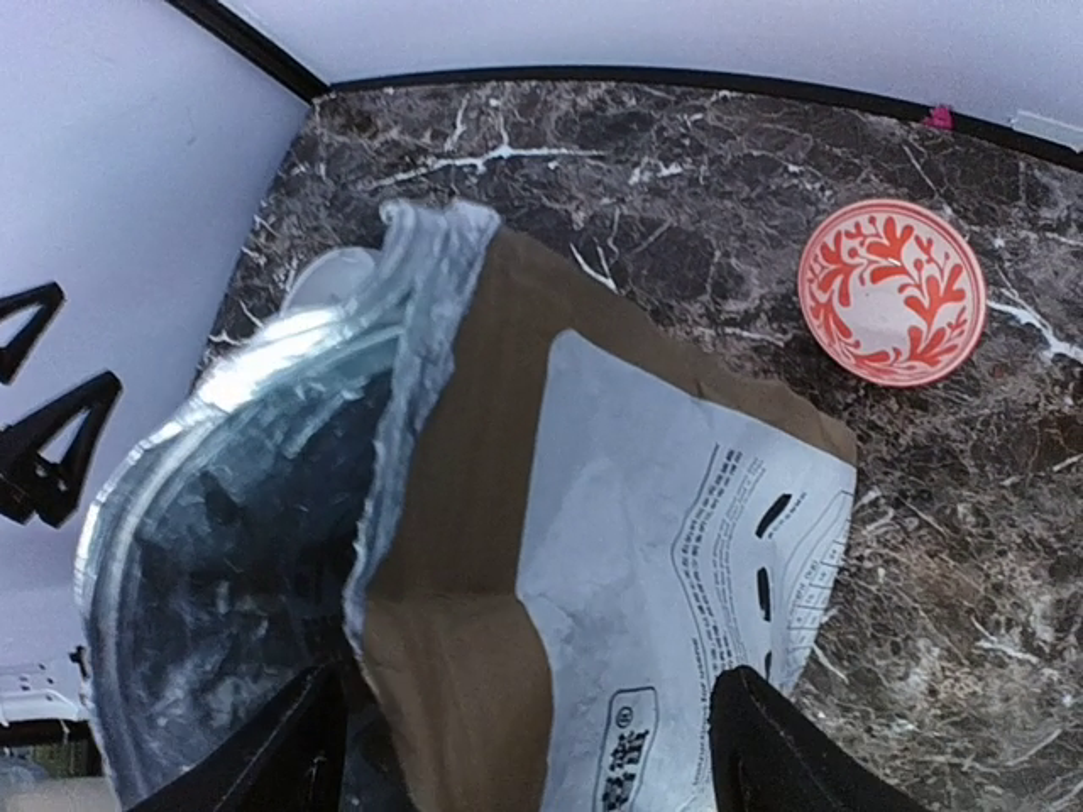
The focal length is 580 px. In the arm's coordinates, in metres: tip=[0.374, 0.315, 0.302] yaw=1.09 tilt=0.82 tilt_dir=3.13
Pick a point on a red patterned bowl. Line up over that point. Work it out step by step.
Red patterned bowl: at (889, 278)
Going straight down, the gripper lands at: (527, 701)
Offset right in the picture ≈ 0.128 m
Offset up in the picture ≈ 0.184 m
Picture right, in the arm's axes = (cos(yaw), sin(yaw)) = (cos(1.09), sin(1.09)) = (0.462, 0.887)
Picture up, in the arm's axes = (-sin(yaw), cos(yaw)) = (-0.887, 0.462)
Move = offset right × picture right + offset up × picture up = 0.128 × (0.462, 0.887) + 0.184 × (-0.887, 0.462) = (-0.104, 0.199) m
Target = tip + move = (0.374, 0.315) + (-0.104, 0.199) = (0.270, 0.514) m
Distance to move = √((-0.104)² + 0.199²) = 0.225 m
Already lined up (within 0.02 m)? 0.225 ≥ 0.02, so no
